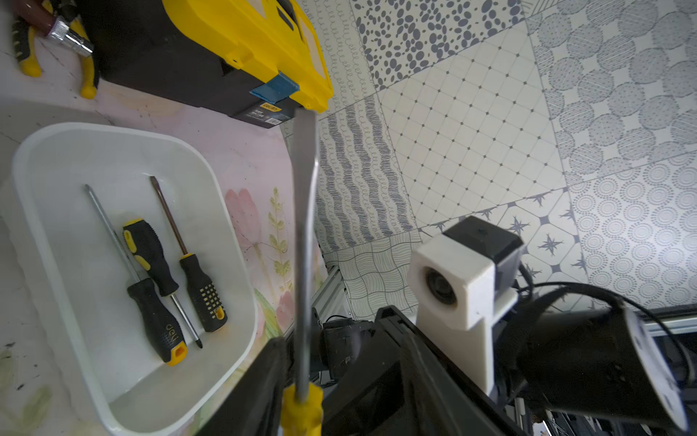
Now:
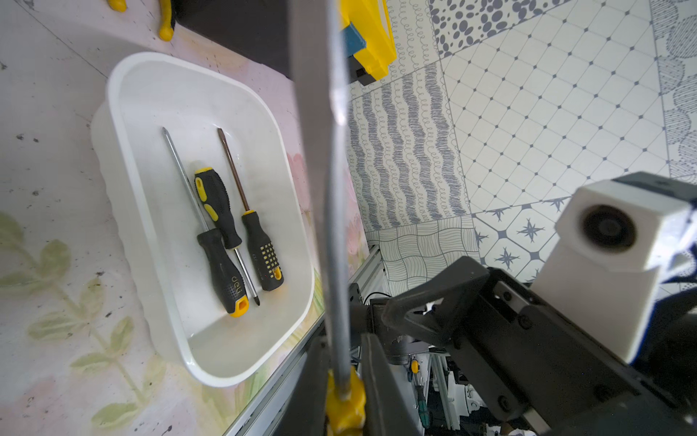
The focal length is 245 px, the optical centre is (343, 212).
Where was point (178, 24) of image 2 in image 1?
[103, 81]
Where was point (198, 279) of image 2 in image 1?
[130, 332]
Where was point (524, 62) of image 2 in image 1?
[446, 94]
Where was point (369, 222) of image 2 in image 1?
[327, 244]
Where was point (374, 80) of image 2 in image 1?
[317, 112]
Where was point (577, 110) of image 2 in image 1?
[491, 133]
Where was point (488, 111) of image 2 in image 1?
[421, 136]
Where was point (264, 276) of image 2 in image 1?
[205, 317]
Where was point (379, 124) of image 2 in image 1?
[328, 151]
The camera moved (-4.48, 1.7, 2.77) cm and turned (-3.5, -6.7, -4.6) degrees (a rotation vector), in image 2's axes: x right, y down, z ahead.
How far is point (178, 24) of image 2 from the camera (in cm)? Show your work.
In image 1: (103, 81)
Lens distortion: small, but non-square pixels can throw off triangulation
Depth by eye ≈ 27.4 cm
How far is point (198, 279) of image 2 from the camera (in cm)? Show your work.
In image 1: (130, 332)
Lens distortion: small, but non-square pixels can throw off triangulation
Depth by eye ≈ 24.3 cm
